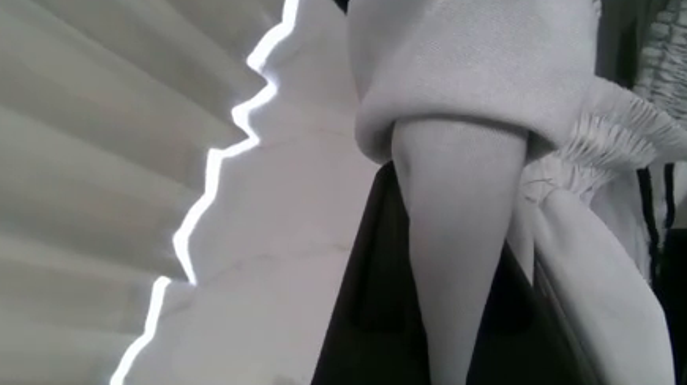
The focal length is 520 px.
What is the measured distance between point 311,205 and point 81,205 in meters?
0.53

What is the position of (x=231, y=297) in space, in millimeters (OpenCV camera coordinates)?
(-282, 267, 1325)

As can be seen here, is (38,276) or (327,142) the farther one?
(327,142)

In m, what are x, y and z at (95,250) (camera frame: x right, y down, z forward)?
(-0.579, 0.135, 1.236)

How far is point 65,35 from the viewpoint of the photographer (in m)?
1.07

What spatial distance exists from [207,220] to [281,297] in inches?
13.29

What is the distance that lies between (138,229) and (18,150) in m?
0.35

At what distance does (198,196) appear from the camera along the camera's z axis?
1.45 m

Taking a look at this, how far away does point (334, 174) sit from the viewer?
130.2 cm

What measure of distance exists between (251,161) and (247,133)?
0.09 metres

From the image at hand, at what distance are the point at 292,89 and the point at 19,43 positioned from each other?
65.6 centimetres

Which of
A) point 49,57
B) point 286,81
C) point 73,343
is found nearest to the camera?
point 49,57

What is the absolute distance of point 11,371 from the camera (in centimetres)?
116.4

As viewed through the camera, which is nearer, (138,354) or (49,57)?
(49,57)

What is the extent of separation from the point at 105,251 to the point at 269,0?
2.711 feet

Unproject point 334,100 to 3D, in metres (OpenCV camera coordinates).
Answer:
(-0.023, -0.247, 1.377)

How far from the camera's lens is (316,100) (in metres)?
1.40

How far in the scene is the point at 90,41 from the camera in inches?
44.05

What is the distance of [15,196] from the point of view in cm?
107.7

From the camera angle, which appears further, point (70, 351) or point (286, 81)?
point (286, 81)

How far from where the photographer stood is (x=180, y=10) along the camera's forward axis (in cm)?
127.5

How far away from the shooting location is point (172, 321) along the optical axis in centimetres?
138.1

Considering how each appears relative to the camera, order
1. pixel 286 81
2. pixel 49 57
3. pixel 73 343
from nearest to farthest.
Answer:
1. pixel 49 57
2. pixel 73 343
3. pixel 286 81
